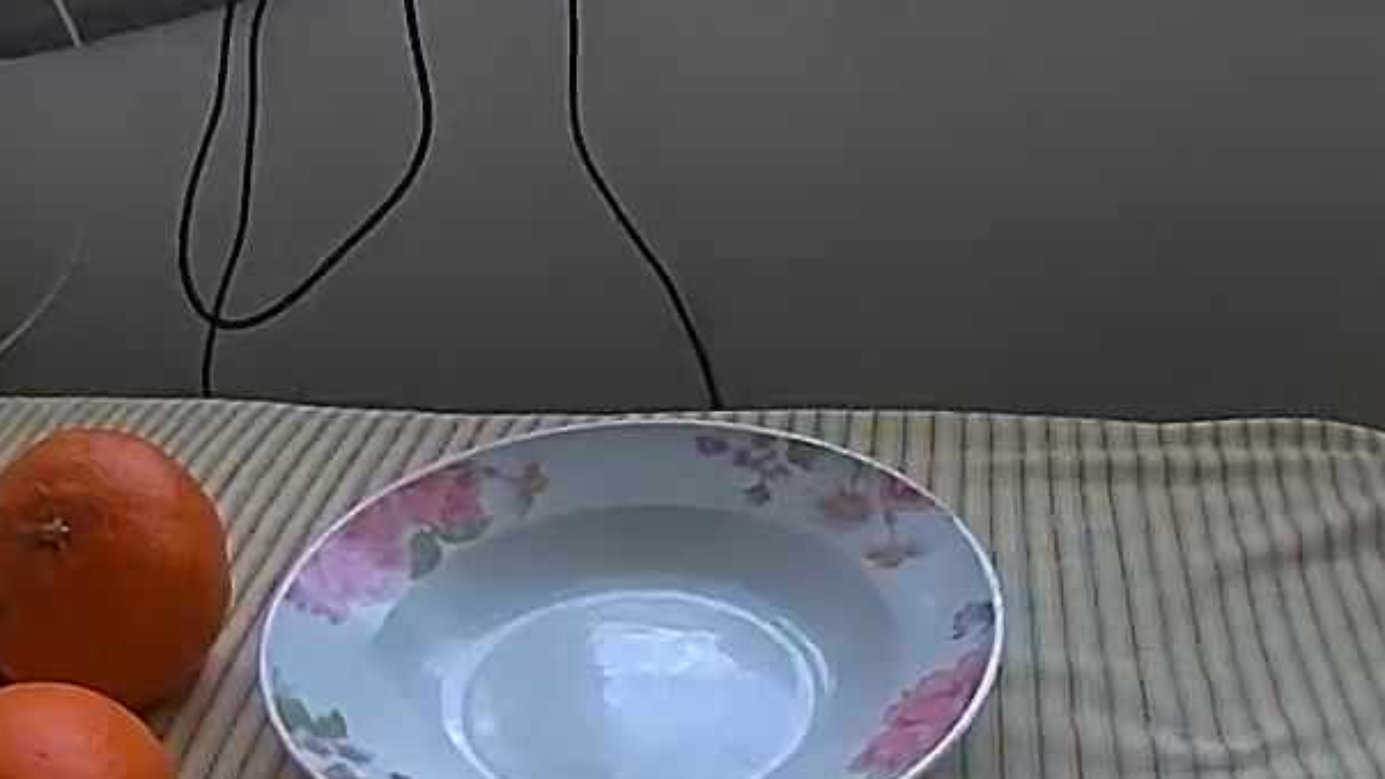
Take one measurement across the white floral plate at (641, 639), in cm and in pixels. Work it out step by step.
Real size ≈ 17.6 cm
Edge pixels: (260, 648), (1000, 648)
Size in the image = 1000 - 260 = 740 px
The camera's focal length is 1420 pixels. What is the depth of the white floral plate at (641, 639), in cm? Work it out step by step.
Depth = focal length * real size / size in the image = 1420 * 17.6 / 740 = 33.8 cm
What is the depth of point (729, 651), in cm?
36.4
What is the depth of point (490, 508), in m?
0.391
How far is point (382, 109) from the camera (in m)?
0.578
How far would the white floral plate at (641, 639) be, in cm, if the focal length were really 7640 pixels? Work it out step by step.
Depth = focal length * real size / size in the image = 7640 * 17.6 / 740 = 181.7 cm
